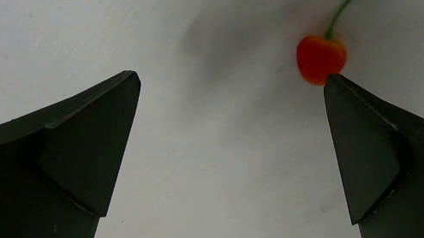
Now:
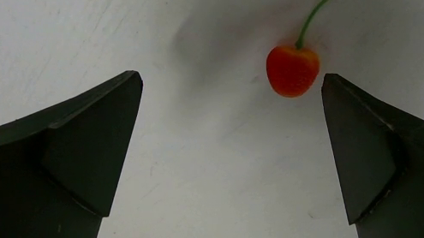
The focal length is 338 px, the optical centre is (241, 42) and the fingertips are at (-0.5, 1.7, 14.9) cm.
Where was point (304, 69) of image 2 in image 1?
[334, 59]
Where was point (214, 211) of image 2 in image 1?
[225, 202]
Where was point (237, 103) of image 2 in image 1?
[260, 92]
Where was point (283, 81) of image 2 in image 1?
[313, 69]
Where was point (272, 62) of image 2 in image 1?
[302, 51]
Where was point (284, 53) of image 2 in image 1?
[315, 42]
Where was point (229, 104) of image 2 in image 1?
[251, 94]
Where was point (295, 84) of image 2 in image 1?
[325, 72]
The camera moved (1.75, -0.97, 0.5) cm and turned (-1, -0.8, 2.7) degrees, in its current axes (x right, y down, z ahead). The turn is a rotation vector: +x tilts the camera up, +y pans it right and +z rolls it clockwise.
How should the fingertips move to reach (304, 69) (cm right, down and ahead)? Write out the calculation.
Same point in image 1: (334, 59)
Lens distortion: small
With the camera's turn undone = (334, 59) rotated by (1, 0.8, -2.7) degrees = (340, 49)
Parallax in x = 340 - 304 = 36 px
Pixels from centre = 340 - 241 = 99 px
Depth = (focal length * move right - pixels from centre * move ahead) / parallax = (338 * 1.75 - 99 * 0.5) / 36 = (591.5 - 49.5) / 36 = 542 / 36 = 15.1 cm
Right of the camera = (x - centre x) * depth / focal length = (304 - 241) * 15.1 / 338 = 2.8 cm
Down from the camera = (y - centre y) * depth / focal length = (69 - 42) * 15.1 / 338 = 1.2 cm
From the fingertips = (right, down, depth) - fingertips = (2.8, 1.2, 15.1) - (-0.5, 1.7, 14.9) = (3.3, -0.5, 0.2) cm
Would the fingertips close on that exact spot? maybe
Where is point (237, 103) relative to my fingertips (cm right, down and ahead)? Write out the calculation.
Same point in image 1: (260, 92)
Lens distortion: small
With the camera's turn undone = (260, 92) rotated by (1, 0.8, -2.7) degrees = (267, 85)
Parallax in x = 267 - 237 = 30 px
Pixels from centre = 267 - 241 = 26 px
Depth = (focal length * move right - pixels from centre * move ahead) / parallax = (338 * 1.75 - 26 * 0.5) / 30 = (591.5 - 13) / 30 = 578.5 / 30 = 19.3 cm
Right of the camera = (x - centre x) * depth / focal length = (237 - 241) * 19.3 / 338 = -0.2 cm
Down from the camera = (y - centre y) * depth / focal length = (103 - 42) * 19.3 / 338 = 3.5 cm
From the fingertips = (right, down, depth) - fingertips = (-0.2, 3.5, 19.3) - (-0.5, 1.7, 14.9) = (0.3, 1.8, 4.4) cm
Would the fingertips close on that exact spot? no
